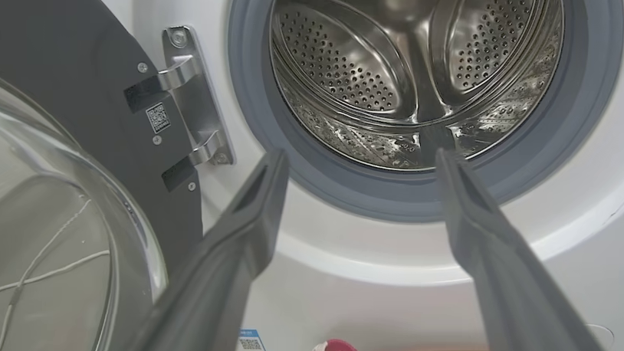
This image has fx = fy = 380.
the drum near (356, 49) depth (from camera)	70.8 cm
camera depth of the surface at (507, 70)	66.8 cm
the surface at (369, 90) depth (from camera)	75.4 cm
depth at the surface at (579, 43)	29.4 cm
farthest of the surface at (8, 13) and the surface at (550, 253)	The surface at (550, 253)
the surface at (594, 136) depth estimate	32.4 cm
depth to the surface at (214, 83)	36.5 cm
